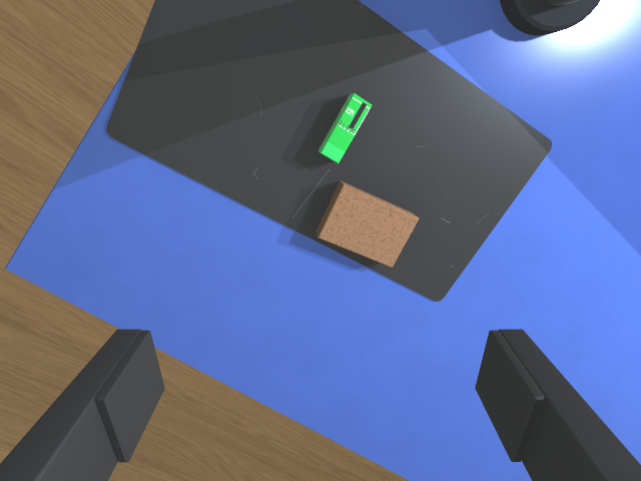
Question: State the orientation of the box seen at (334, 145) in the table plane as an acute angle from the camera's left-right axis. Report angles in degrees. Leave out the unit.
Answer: 60

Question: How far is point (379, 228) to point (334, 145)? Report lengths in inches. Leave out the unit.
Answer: 3.6

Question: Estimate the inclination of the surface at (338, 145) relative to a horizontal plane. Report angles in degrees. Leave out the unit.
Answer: 0

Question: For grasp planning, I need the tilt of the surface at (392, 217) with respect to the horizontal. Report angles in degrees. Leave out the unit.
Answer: 0

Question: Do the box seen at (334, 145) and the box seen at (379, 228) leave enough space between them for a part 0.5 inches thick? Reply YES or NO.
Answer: YES

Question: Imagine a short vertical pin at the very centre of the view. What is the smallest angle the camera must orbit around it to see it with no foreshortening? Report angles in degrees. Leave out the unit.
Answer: 70

